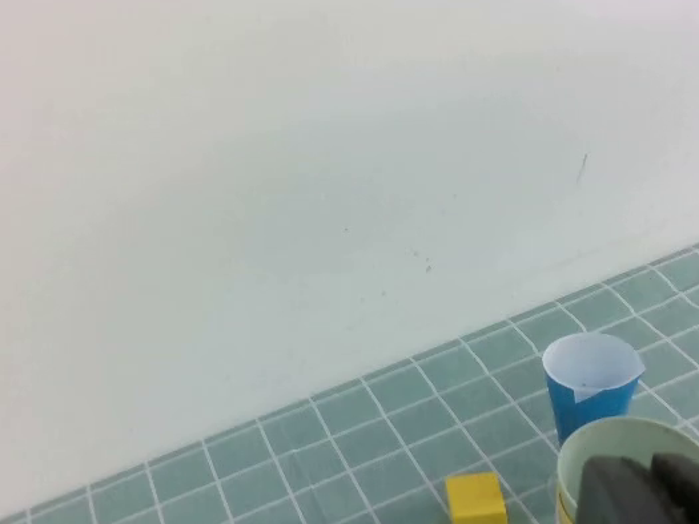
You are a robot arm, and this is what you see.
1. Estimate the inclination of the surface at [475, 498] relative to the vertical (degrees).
89
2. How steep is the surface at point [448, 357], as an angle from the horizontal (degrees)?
0
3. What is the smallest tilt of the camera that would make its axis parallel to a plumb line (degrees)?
56
